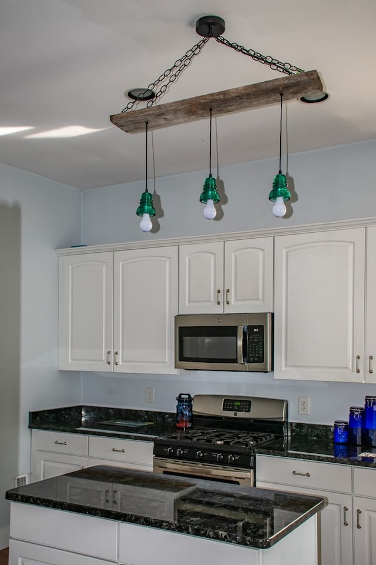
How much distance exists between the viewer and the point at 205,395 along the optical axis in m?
4.01

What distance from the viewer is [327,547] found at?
301 cm

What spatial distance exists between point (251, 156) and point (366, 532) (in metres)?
2.45

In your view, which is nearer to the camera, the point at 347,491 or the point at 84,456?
the point at 347,491

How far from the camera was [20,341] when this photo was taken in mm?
4148

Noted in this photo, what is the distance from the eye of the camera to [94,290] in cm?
429

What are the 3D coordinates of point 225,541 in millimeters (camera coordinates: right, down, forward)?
(115, 799, 1714)

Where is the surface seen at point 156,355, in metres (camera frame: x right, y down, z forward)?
(-0.22, 0.52, 3.95)

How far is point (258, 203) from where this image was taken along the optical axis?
398 cm

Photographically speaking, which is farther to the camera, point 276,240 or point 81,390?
point 81,390

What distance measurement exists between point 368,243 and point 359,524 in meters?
1.53

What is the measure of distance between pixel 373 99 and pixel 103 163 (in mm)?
1956

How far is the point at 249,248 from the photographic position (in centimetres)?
362

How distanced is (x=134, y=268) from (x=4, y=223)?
100 centimetres

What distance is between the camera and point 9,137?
3.46 meters

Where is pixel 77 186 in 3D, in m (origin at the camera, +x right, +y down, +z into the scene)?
(-0.93, -0.81, 4.69)

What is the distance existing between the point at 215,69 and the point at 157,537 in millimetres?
1989

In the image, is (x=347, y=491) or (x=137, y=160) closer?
(x=347, y=491)

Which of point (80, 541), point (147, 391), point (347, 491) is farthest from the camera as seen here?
point (147, 391)

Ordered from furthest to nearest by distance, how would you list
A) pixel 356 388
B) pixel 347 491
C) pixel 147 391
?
pixel 147 391
pixel 356 388
pixel 347 491

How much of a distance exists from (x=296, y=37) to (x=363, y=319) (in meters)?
1.64

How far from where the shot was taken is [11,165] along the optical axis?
410 cm

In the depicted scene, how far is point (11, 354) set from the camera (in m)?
4.07
